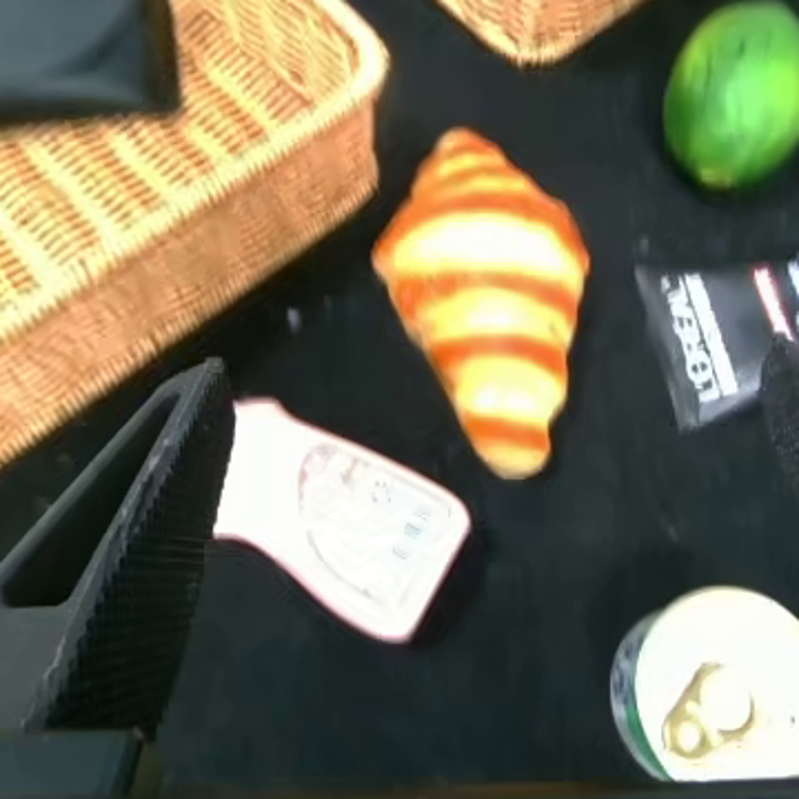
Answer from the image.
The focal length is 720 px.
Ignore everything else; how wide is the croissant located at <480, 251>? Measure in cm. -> 7.7
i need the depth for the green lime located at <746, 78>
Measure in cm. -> 29.9
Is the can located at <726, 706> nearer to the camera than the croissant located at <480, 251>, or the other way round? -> can
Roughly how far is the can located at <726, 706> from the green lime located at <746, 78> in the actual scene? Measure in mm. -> 246
